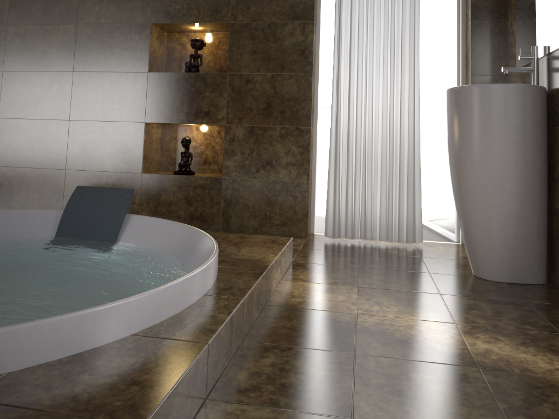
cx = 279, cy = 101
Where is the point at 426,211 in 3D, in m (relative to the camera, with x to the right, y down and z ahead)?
(1.17, 0.88, 3.78)

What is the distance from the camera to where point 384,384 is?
1186 mm

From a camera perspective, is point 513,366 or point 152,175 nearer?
point 513,366

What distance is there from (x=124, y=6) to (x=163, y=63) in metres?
0.50

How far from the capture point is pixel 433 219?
3588mm

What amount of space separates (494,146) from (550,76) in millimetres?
456

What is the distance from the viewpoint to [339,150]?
3009 mm

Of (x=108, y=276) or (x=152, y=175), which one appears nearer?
(x=108, y=276)

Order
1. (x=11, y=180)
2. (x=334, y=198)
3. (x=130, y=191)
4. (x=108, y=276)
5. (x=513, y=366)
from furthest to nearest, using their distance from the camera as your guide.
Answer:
(x=11, y=180) > (x=334, y=198) > (x=130, y=191) > (x=108, y=276) > (x=513, y=366)

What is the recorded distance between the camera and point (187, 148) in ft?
11.0

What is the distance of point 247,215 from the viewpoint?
3.13m

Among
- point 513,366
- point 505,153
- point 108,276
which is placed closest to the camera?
point 513,366

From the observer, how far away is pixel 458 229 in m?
3.08

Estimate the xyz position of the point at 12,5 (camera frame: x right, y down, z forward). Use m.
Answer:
(-2.04, -0.73, 3.61)

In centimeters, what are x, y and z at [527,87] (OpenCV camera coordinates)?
(111, -6, 211)

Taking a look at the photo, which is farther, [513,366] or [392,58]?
[392,58]

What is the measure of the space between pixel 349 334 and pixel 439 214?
2.19m

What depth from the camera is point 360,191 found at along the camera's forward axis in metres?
3.01

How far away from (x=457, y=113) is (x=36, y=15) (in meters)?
3.07

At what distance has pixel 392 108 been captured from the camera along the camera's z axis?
9.80ft

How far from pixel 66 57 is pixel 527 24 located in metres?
3.06

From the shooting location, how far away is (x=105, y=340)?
108 centimetres

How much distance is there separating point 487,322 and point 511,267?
586 millimetres
